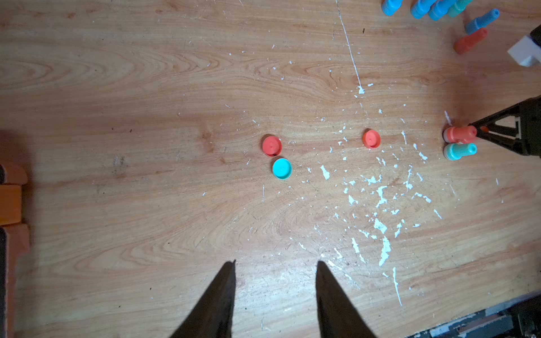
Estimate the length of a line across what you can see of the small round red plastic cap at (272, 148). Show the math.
Physical size ≈ 2.6 cm
Endpoints: (272, 136), (272, 156)
Size in pixels = 156 - 136 = 20 px
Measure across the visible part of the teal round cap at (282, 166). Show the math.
Physical size ≈ 2.7 cm
Endpoints: (282, 158), (282, 179)
Size in pixels = 179 - 158 = 21 px
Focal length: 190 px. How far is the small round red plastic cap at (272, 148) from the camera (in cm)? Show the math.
Distance = focal length · physical size / size in pixels = 190 · 2.6 / 20 = 24.7 cm
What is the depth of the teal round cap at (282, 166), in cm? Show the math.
Distance = focal length · physical size / size in pixels = 190 · 2.7 / 21 = 24.4 cm
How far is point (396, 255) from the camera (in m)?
0.280
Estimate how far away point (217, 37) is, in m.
0.263
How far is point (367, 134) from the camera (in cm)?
29.2
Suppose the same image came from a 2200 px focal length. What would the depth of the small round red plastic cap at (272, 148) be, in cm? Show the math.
Distance = focal length · physical size / size in pixels = 2200 · 2.6 / 20 = 286.0 cm
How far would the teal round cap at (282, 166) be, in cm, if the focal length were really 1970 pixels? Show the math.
Distance = focal length · physical size / size in pixels = 1970 · 2.7 / 21 = 253.3 cm
